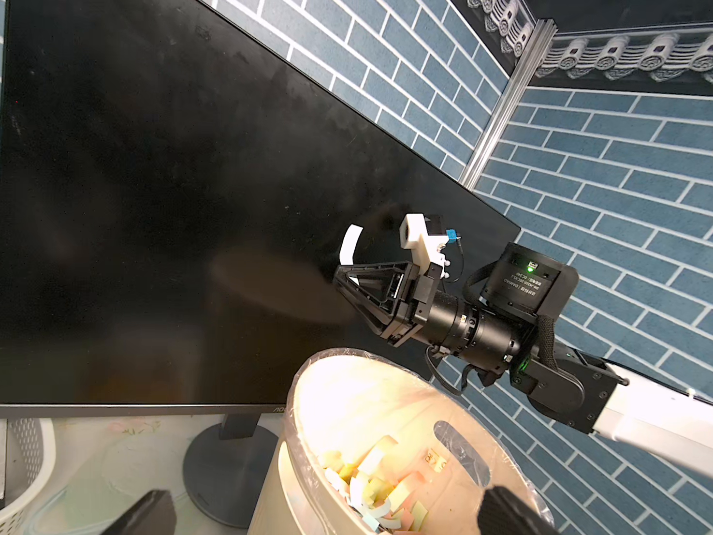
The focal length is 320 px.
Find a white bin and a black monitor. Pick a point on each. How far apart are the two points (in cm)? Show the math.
White bin: at (357, 400), depth ≈ 42.6 cm
Black monitor: at (190, 172), depth ≈ 27.8 cm
Gap across the image ≈ 27.2 cm
Depth gap = 42.6 - 27.8 = 14.8 cm
Straight-line distance = √(gap across the image² + depth gap²) = √(27.2² + 14.8²) = 31.0 cm
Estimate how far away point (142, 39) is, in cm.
22.5
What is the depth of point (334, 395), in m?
0.408
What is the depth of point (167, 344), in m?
0.349
